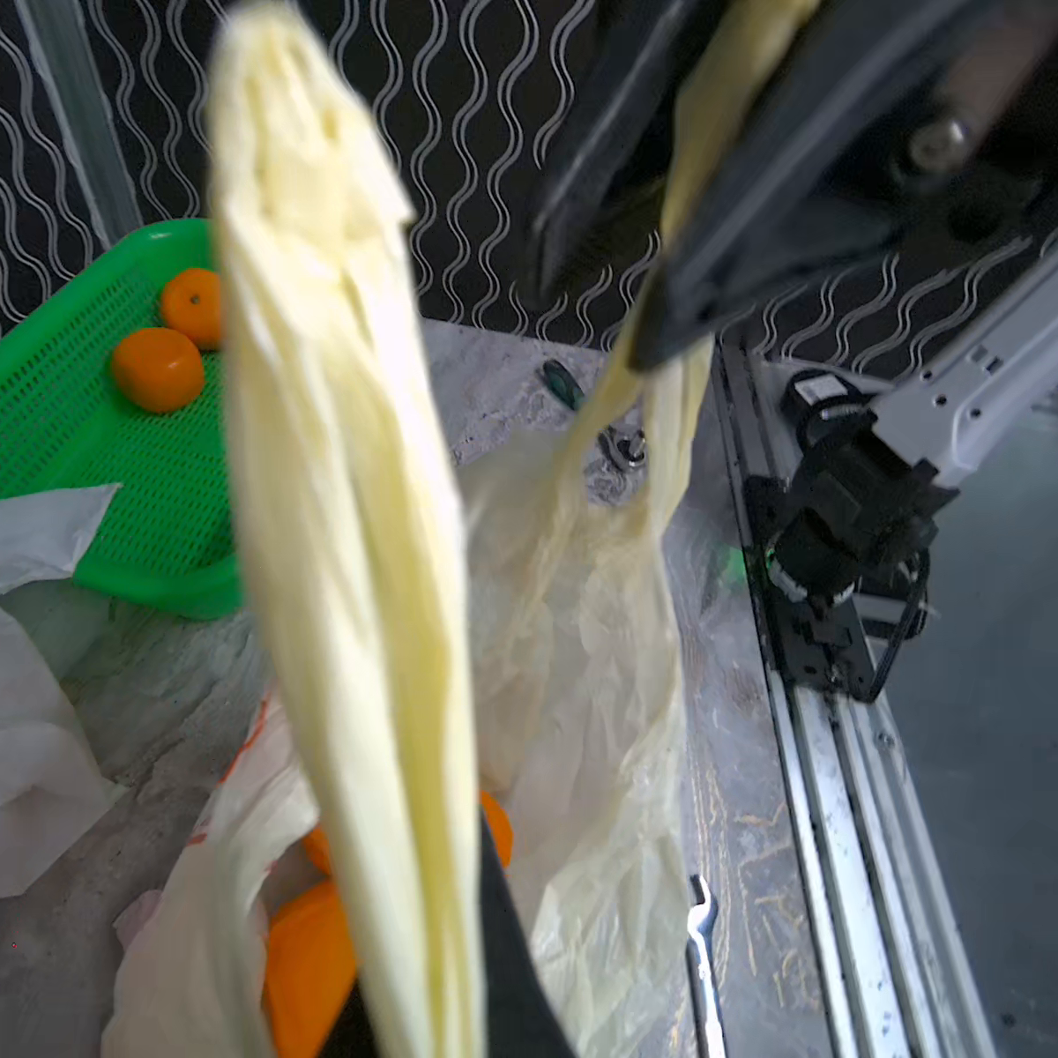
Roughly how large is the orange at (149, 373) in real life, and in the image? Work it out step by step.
Physical size ≈ 7.4 cm
Opposite edges: (120, 388), (197, 350)
Size in pixels = sqrt((197 - 120)^2 + (388 - 350)^2) = 86 px
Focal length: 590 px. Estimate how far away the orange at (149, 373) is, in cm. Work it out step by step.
Depth = focal length * physical size / size in pixels = 590 * 7.4 / 86 = 50.8 cm
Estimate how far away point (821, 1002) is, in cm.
33.3
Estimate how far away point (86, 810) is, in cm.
32.4
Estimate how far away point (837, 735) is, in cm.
43.1
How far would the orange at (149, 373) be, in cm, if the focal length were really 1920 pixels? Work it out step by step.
Depth = focal length * physical size / size in pixels = 1920 * 7.4 / 86 = 165.2 cm
